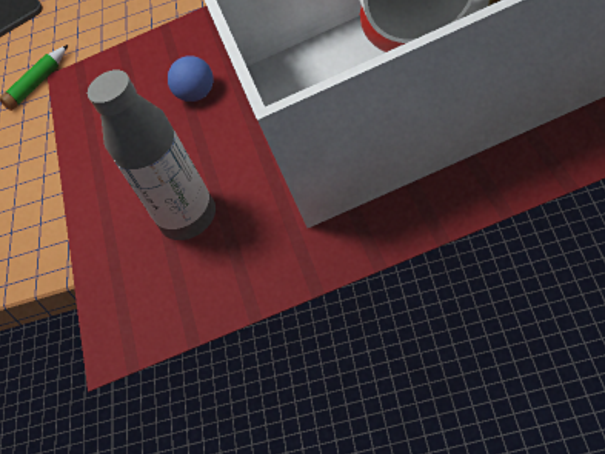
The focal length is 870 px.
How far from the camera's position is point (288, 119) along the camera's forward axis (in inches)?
22.00

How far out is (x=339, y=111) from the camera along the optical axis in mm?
568

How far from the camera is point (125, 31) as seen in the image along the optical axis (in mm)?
851

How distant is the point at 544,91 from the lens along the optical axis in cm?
61.7

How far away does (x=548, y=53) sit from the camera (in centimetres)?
59.0

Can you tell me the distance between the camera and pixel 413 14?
64.1cm

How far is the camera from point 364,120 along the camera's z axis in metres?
0.58

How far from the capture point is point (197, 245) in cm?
66.2

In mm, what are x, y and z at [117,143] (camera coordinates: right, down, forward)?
(-126, -57, 587)
